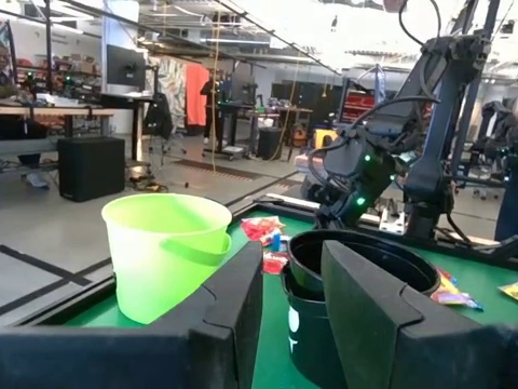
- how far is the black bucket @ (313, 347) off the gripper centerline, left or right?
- Right: 1.3 in
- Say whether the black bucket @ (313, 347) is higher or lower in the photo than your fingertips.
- Lower
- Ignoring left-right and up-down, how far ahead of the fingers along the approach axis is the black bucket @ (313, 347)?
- Roughly 6.1 in
